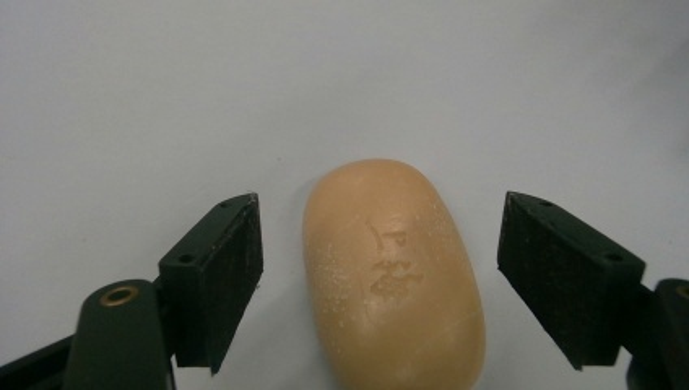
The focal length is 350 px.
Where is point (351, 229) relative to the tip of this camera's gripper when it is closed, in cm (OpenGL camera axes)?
(-0.8, -0.6, -1.2)

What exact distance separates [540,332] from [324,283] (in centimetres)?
8.2

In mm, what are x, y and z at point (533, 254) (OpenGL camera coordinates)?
(46, -14, -84)

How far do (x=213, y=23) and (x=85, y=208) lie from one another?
5.30 inches

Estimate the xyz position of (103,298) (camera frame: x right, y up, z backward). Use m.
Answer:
(-0.044, -0.019, -0.064)

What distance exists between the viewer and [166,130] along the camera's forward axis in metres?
0.178

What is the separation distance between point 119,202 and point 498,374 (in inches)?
6.72

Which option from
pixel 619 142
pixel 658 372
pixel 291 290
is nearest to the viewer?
pixel 658 372

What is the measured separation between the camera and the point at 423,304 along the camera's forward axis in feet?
0.367

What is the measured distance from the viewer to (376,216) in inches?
4.99

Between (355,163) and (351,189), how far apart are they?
0.049ft

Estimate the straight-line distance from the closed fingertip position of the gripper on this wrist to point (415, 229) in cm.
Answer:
2.0

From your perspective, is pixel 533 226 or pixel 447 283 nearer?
pixel 533 226

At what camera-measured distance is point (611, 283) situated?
6.4cm

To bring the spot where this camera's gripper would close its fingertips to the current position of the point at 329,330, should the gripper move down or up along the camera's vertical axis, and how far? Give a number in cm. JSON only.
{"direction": "down", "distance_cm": 3.7}

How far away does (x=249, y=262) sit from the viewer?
0.292ft

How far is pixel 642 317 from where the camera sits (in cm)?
6.3

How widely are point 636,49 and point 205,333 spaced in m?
0.261

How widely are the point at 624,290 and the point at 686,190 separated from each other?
0.137 metres

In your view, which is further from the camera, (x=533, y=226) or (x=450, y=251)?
(x=450, y=251)

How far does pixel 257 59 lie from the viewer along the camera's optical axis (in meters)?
0.203

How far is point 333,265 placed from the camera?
0.395 feet

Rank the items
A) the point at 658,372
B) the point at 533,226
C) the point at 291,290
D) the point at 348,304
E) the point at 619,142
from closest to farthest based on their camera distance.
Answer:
the point at 658,372
the point at 533,226
the point at 348,304
the point at 291,290
the point at 619,142

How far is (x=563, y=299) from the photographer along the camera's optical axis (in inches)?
2.96

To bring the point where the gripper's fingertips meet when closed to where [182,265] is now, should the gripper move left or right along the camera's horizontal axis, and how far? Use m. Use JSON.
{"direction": "left", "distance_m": 0.040}

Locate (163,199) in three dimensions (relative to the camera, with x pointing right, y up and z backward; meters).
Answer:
(-0.081, -0.002, -0.159)

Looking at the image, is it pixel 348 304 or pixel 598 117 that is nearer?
pixel 348 304
